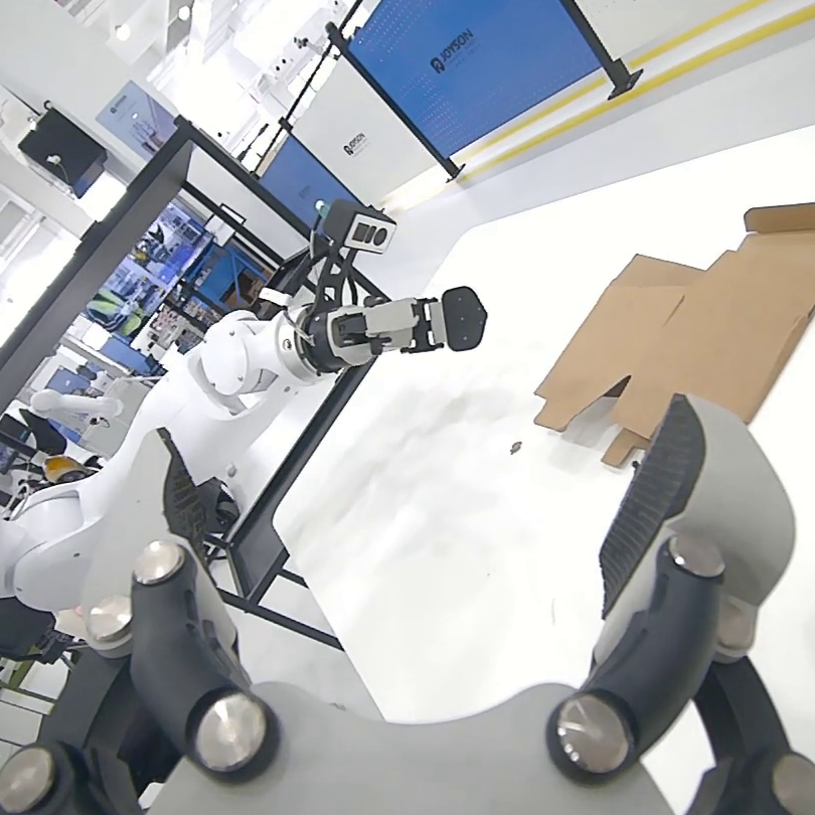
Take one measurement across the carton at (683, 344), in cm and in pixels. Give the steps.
Physical size ≈ 22.8 cm
Opposite edges: (605, 462), (778, 205)
Size in pixels = √((778 − 605)² + (462 − 205)²) = 310 px
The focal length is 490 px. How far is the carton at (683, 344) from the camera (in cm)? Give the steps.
Depth = focal length × physical size / size in pixels = 490 × 22.8 / 310 = 36.0 cm
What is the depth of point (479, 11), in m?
1.819
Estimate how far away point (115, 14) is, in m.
4.077
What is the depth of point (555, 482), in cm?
38.5
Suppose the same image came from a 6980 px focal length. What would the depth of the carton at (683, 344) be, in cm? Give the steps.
Depth = focal length × physical size / size in pixels = 6980 × 22.8 / 310 = 513.4 cm
